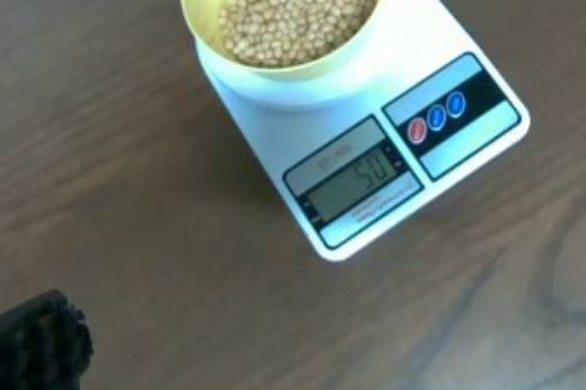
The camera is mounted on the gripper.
Relative to my fingertips, how far to the side is the white scale located at (367, 150)? Answer: Right by 0.8 cm.
Please estimate how far the white scale located at (367, 150) lies ahead of the gripper tips along its pointing axis. Answer: 23.1 cm.
